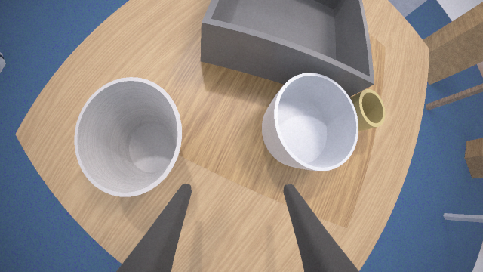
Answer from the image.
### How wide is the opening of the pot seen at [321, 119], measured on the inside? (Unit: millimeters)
95 millimeters

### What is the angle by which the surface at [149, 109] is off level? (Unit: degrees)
82 deg

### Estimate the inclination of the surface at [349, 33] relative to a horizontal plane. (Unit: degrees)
90 deg

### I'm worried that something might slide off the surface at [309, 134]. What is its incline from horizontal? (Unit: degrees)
0 deg

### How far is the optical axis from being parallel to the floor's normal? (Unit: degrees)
14 deg

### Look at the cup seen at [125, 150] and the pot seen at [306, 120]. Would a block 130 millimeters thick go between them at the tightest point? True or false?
False

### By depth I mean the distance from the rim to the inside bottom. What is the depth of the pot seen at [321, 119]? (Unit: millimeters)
54 millimeters

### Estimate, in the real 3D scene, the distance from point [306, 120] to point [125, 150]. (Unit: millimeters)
217 millimeters

